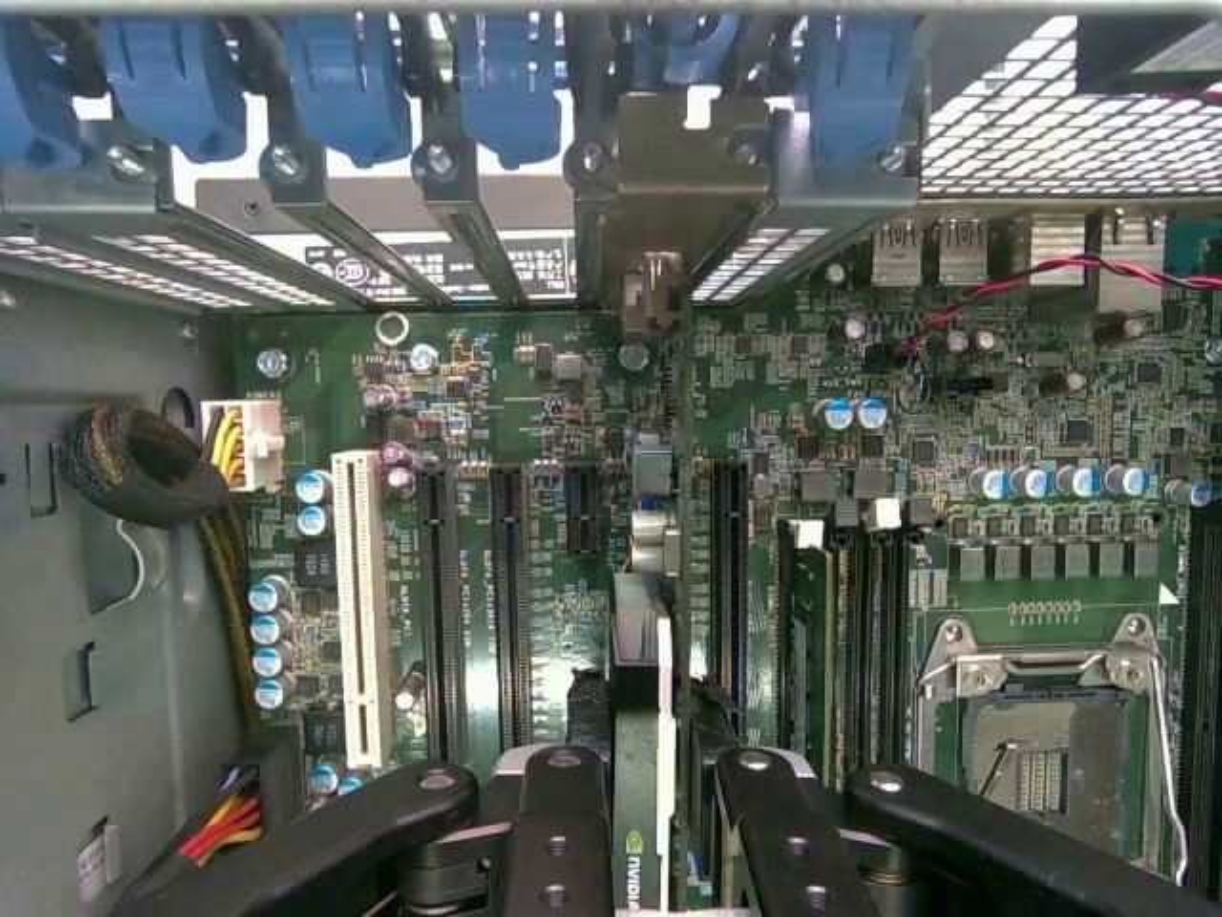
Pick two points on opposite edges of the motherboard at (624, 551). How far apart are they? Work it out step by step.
Physical size ≈ 27.5 cm
Edge pixels: (251, 531), (1189, 583)
Size in pixels = √((1189 - 251)² + (583 - 531)²) = 939 px
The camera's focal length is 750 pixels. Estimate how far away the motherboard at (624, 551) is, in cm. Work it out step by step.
Distance from the camera = focal length × physical size / size in pixels = 750 × 27.5 / 939 = 22.0 cm
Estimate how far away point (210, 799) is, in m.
0.197
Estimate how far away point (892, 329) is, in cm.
21.0
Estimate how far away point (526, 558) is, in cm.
21.4
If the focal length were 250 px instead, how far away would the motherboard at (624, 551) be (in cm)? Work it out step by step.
Distance from the camera = focal length × physical size / size in pixels = 250 × 27.5 / 939 = 7.3 cm
